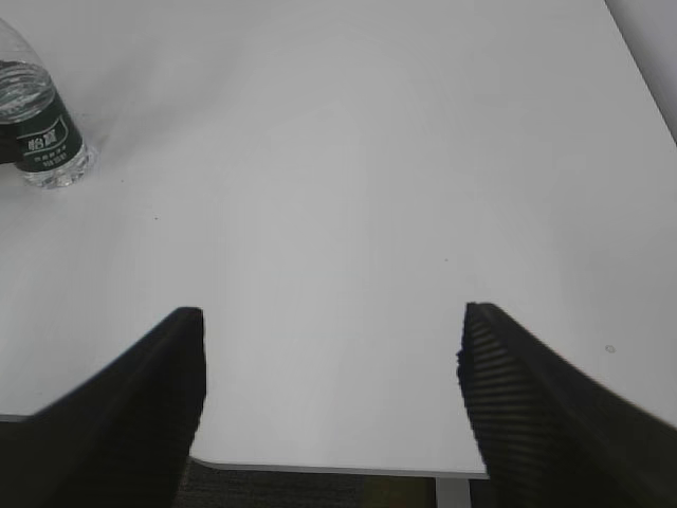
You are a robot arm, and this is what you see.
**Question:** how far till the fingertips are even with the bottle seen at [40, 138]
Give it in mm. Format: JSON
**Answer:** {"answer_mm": 287}

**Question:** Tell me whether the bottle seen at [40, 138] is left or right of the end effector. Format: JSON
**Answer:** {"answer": "left"}

